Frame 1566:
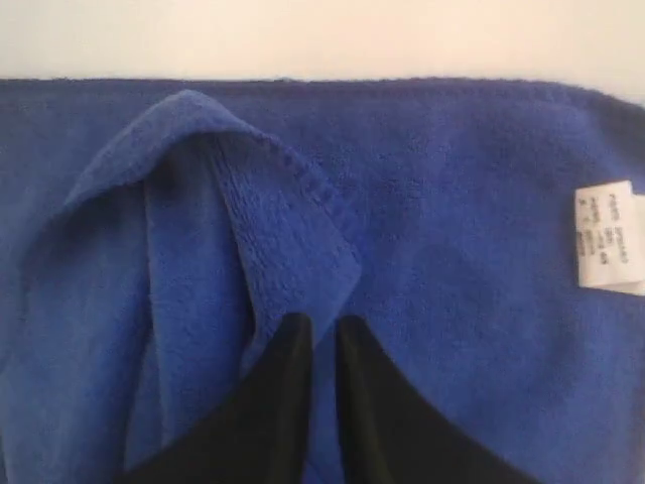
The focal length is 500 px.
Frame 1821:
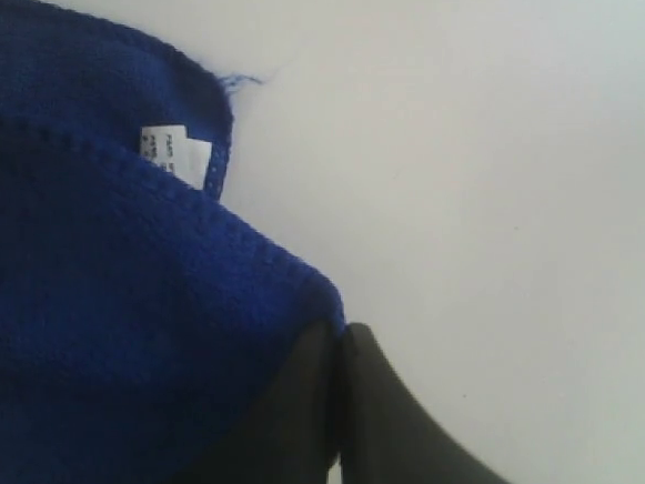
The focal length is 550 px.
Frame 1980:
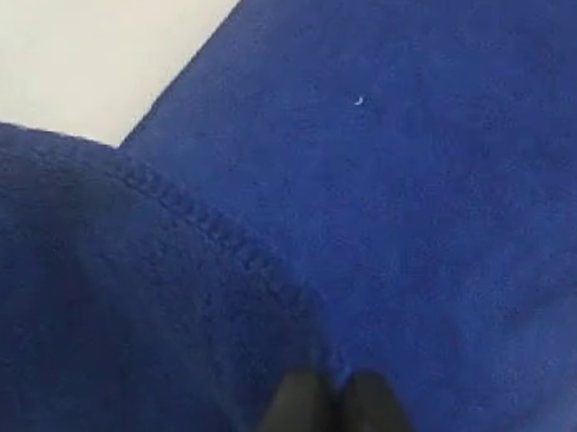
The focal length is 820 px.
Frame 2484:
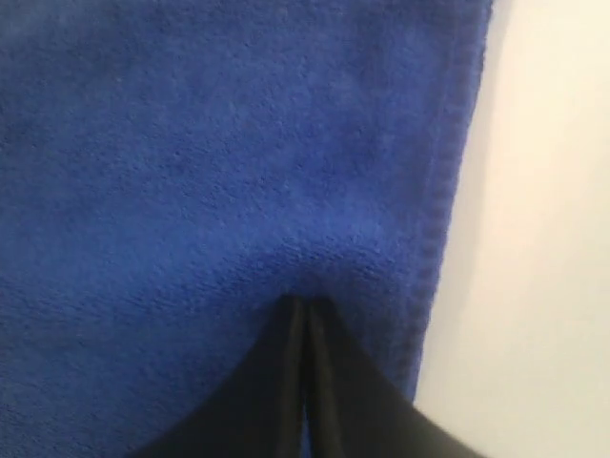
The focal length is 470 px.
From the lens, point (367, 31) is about 12 centimetres away.
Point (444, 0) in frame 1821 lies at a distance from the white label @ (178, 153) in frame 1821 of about 10 centimetres.
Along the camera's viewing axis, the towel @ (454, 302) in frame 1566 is 14 centimetres out.
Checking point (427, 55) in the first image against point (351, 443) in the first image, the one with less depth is point (351, 443) in the first image.
